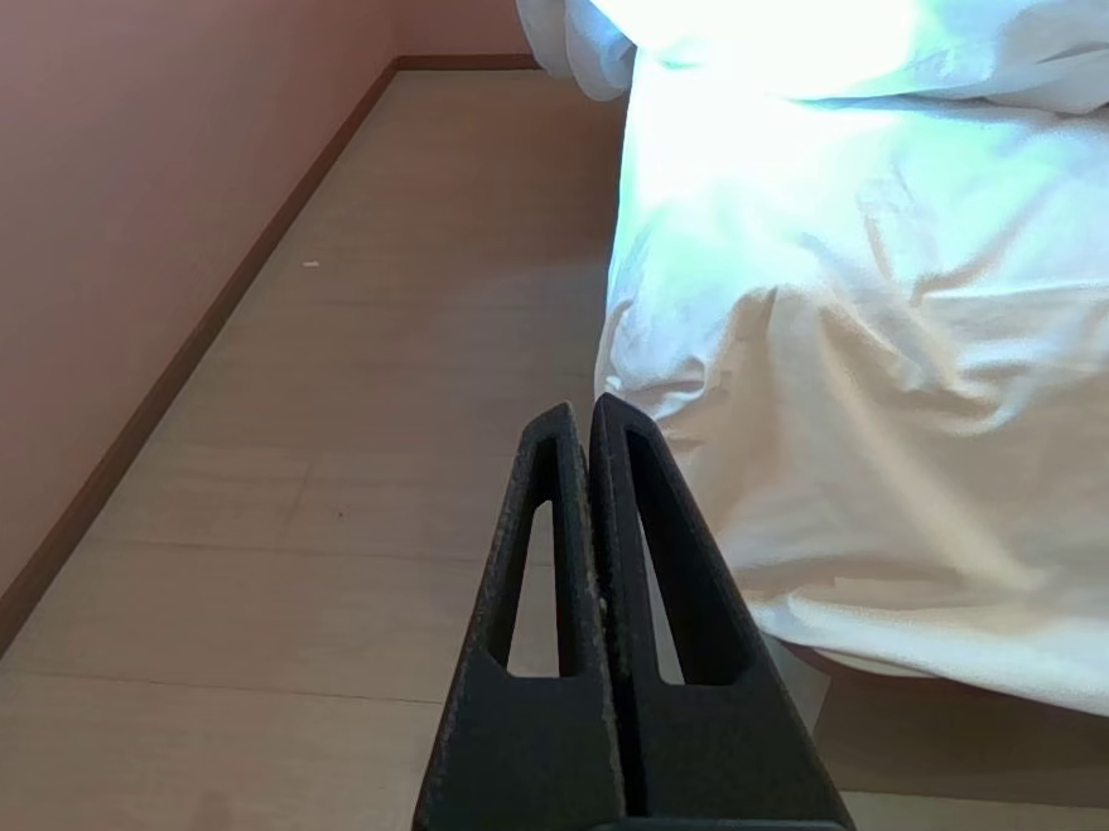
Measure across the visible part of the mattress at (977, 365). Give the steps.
True size ≈ 33.5 cm
Edge pixels: (943, 676), (1006, 107)
Size in the image = √((1006 - 943)² + (676 - 107)²) = 572 px
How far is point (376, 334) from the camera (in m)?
1.371
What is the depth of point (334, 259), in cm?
157.3
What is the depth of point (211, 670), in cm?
88.3
